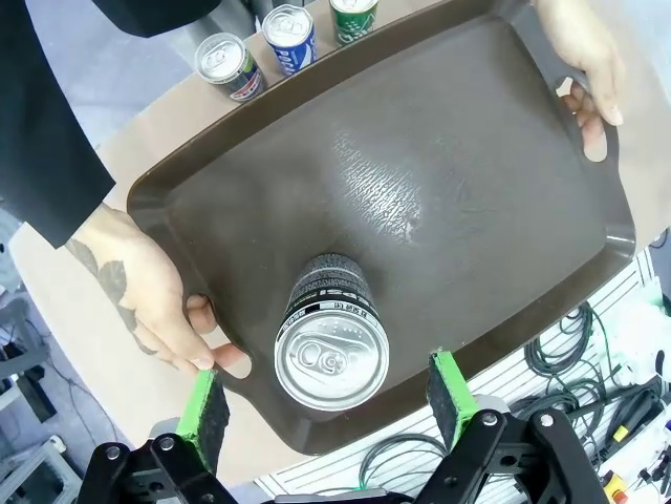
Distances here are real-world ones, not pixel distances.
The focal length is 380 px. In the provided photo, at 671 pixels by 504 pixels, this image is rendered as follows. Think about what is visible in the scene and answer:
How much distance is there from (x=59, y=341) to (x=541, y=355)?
3.054 ft

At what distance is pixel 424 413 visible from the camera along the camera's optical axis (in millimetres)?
722

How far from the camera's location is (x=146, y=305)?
24.3 cm

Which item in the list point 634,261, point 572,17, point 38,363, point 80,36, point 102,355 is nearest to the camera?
point 572,17

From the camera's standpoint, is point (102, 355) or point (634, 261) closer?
point (102, 355)

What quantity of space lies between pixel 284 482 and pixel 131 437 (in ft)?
1.183

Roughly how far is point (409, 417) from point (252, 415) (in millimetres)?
340

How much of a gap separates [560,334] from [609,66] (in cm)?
62.0

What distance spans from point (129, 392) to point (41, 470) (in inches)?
74.99

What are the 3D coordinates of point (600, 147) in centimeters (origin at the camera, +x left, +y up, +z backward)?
(-24.5, 10.0, -28.1)

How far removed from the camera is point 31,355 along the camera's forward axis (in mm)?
1402

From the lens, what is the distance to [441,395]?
0.441 feet

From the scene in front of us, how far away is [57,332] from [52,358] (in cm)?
143.2

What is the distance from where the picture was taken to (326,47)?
0.460 metres

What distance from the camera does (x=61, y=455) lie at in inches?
64.08

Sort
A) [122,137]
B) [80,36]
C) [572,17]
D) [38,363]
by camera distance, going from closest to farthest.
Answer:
[572,17] → [122,137] → [80,36] → [38,363]

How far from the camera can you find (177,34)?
671mm

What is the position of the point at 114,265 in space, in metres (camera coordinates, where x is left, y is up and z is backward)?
(0.157, -0.006, -0.241)

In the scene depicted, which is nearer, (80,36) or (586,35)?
(586,35)

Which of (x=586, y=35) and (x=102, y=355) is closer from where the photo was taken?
(x=586, y=35)

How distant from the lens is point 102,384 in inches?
21.69

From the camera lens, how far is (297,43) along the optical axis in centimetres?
34.2

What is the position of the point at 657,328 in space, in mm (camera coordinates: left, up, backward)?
(-671, -149, -571)
